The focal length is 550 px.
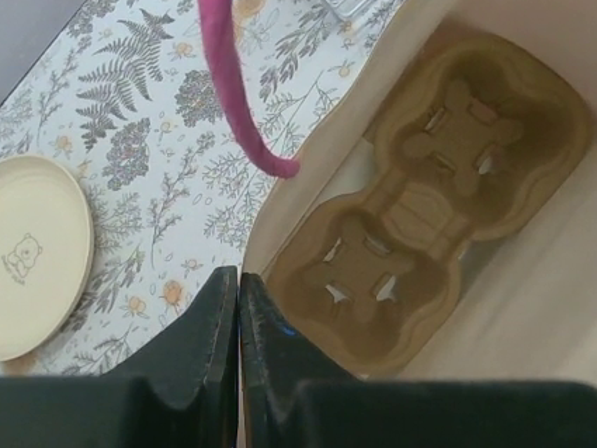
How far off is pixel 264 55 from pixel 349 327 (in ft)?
0.860

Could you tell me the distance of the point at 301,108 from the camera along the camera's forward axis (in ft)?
1.523

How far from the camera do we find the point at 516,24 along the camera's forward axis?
0.298m

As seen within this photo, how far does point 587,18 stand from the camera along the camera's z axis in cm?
27.3

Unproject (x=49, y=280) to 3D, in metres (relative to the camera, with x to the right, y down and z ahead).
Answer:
(-0.233, 0.053, 0.498)

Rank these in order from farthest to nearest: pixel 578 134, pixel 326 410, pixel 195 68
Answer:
pixel 195 68
pixel 578 134
pixel 326 410

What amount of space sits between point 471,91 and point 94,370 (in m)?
0.371

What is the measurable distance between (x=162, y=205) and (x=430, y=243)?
245mm

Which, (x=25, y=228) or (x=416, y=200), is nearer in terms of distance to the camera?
(x=416, y=200)

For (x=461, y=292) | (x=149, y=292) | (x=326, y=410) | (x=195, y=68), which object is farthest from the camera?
(x=195, y=68)

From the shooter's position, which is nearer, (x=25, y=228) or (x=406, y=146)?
(x=406, y=146)

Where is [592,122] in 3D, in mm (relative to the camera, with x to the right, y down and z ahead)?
(167, -58, 330)

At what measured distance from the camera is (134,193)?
49.7 centimetres

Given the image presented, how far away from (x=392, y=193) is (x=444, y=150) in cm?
4.1

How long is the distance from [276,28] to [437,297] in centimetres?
28.0

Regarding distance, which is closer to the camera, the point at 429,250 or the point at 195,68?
the point at 429,250

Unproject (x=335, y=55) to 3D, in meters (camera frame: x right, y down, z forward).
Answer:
(0.030, -0.142, 0.466)

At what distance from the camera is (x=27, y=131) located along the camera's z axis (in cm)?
56.0

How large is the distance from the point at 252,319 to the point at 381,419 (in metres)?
0.073

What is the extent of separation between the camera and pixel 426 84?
329 mm

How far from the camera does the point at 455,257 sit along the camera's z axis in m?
0.353

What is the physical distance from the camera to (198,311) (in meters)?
0.108

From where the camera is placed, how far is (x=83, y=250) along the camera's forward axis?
491 millimetres
